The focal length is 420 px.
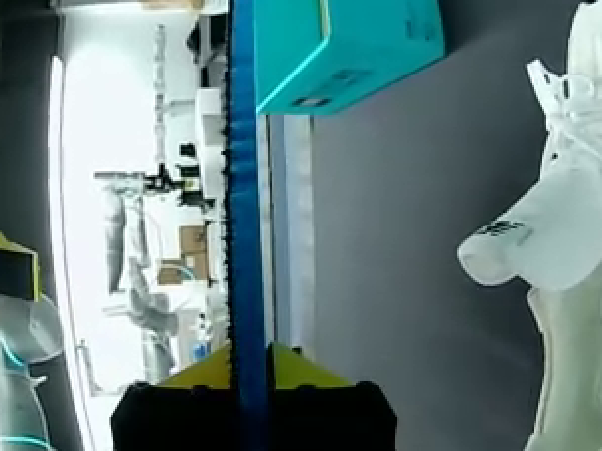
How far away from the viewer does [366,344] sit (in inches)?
26.05

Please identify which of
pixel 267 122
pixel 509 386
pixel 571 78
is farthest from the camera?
pixel 267 122

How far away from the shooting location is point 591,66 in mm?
189

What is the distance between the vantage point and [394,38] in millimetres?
383

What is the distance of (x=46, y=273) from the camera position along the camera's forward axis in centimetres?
420.9

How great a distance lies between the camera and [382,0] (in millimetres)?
376

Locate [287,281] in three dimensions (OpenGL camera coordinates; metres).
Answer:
(-0.041, -0.170, -1.271)

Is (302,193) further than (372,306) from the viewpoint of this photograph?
Yes

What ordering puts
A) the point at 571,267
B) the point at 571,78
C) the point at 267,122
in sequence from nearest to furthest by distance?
the point at 571,267
the point at 571,78
the point at 267,122

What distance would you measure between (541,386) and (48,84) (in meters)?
5.16

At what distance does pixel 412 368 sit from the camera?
0.52 meters

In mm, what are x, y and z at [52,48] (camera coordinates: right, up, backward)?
(-2908, 2068, -3975)

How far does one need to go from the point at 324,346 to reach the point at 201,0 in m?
2.42

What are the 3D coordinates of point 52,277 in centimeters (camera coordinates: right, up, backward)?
(-286.1, -65.7, -422.6)

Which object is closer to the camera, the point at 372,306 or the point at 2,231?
the point at 372,306

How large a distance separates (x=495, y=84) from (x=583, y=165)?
20.7cm

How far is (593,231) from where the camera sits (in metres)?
0.15

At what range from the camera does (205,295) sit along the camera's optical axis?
4442mm

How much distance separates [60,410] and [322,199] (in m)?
5.22

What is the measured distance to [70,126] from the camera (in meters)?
4.17

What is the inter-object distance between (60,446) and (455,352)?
582.9 cm

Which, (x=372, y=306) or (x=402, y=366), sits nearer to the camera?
(x=402, y=366)

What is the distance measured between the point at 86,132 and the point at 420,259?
4639mm
